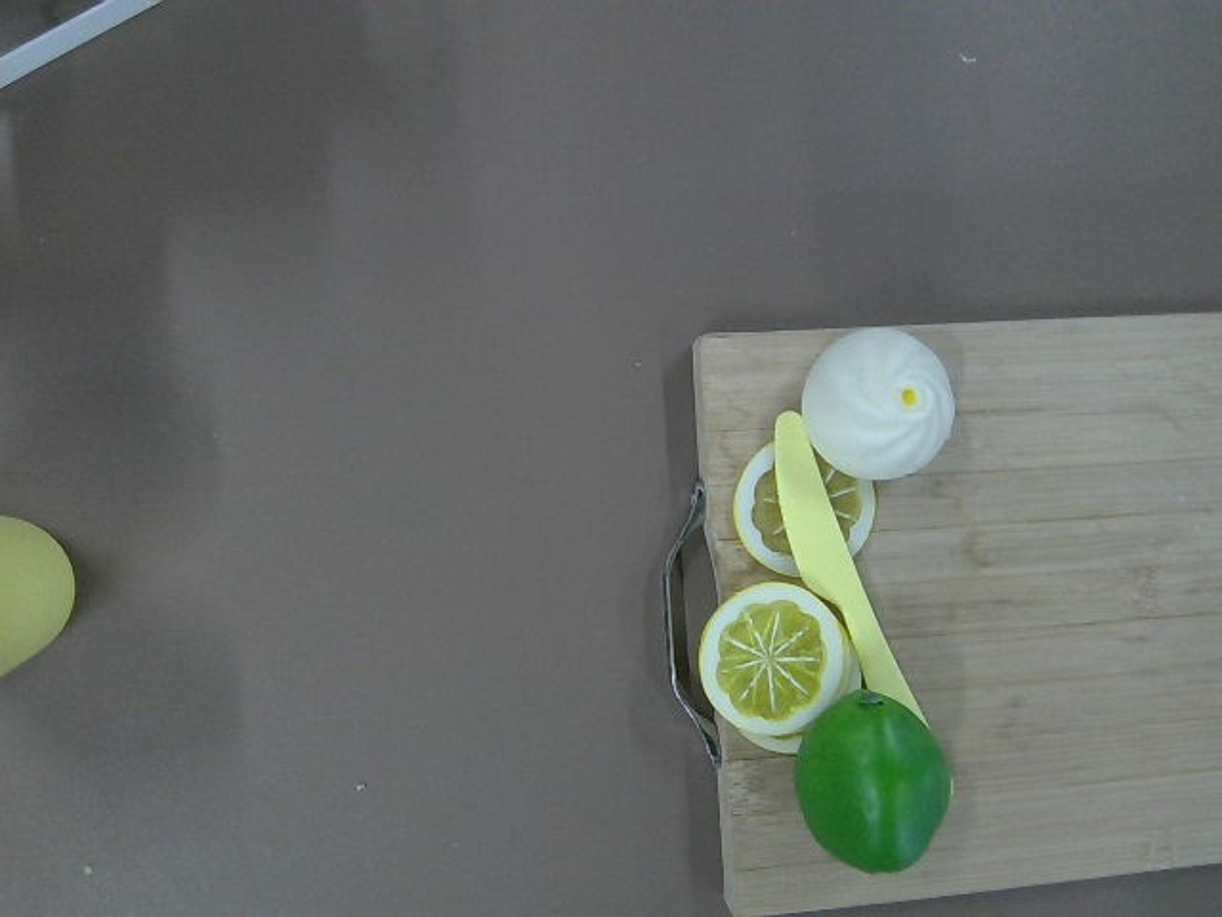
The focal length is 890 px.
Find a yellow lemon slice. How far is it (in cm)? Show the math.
Pixel: (778, 660)
Edges: (716, 709), (826, 608)
Apparent span = sqrt((826 - 716)^2 + (709 - 608)^2) = 149 px
Actual span ≈ 5.7 cm
Distance = focal length * actual span / apparent span = 890 * 5.7 / 149 = 34.0 cm
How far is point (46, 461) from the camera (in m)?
0.347
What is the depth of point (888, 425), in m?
0.327
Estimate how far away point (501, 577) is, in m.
0.363
